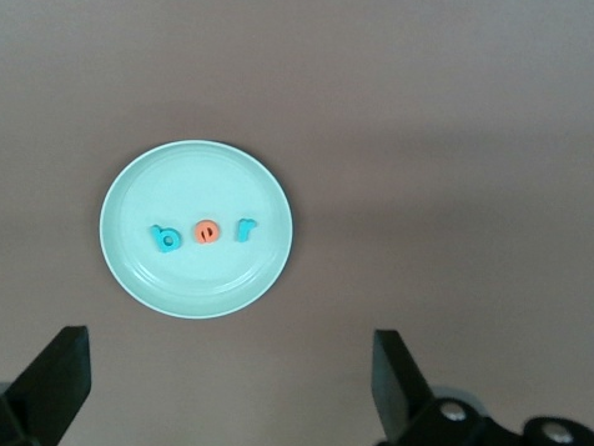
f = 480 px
What's the along-axis gap between the gripper tips and the green plate @ (195, 281)?

Around 36.3 cm.

left or right of the jaws: the green plate @ (195, 281)

Left.

